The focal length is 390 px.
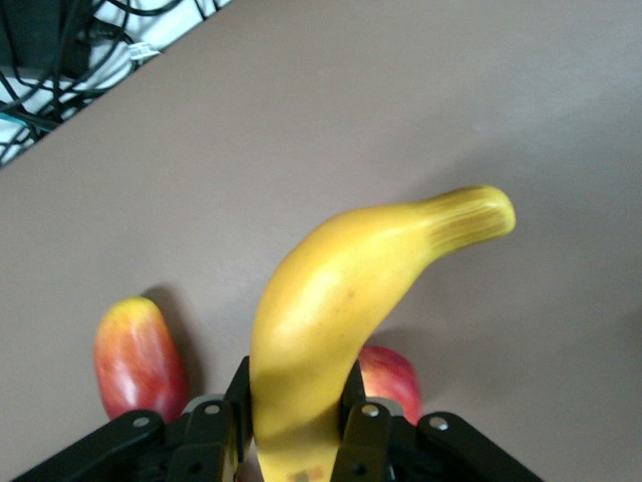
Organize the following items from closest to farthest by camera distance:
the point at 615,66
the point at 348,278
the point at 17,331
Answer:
the point at 348,278
the point at 615,66
the point at 17,331

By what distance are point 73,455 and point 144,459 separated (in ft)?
0.056

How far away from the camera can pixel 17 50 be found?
329mm

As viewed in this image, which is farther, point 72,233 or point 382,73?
point 72,233

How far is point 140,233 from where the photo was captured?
0.342m

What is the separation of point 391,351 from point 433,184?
13.3 cm

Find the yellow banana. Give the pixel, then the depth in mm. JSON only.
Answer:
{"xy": [341, 302], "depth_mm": 116}

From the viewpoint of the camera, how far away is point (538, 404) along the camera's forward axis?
0.307 metres

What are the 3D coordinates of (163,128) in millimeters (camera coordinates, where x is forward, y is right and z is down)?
(331, -138, -100)

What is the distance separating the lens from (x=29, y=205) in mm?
355

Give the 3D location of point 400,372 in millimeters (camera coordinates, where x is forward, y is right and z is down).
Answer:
(271, 53, 88)

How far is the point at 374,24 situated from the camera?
0.300m

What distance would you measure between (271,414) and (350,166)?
0.225 meters

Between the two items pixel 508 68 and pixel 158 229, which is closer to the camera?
pixel 508 68

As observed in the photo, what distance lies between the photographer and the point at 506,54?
289 mm

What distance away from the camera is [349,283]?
0.116 meters

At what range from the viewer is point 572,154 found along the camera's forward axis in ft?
0.944

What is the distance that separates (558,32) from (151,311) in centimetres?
37.7
